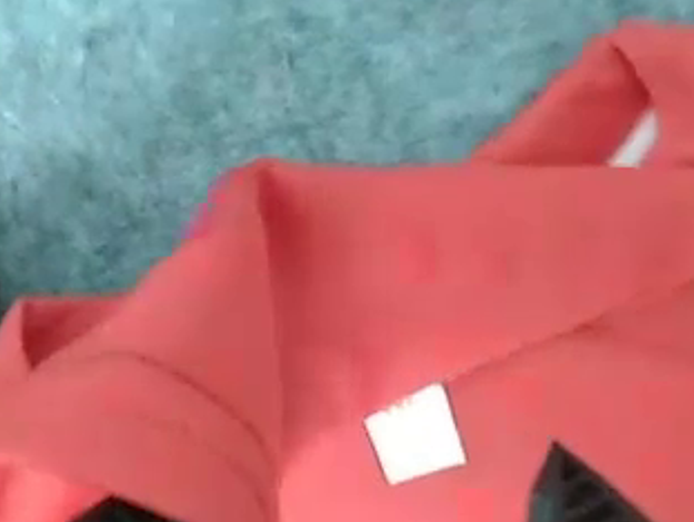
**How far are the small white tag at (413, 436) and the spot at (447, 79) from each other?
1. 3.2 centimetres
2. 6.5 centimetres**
2

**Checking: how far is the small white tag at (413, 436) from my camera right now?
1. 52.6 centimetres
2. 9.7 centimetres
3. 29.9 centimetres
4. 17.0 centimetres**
4

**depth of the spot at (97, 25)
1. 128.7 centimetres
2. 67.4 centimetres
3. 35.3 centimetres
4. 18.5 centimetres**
4

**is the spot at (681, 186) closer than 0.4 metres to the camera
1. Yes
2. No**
1

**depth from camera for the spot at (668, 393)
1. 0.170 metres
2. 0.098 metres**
1

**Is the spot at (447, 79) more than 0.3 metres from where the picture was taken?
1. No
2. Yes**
1

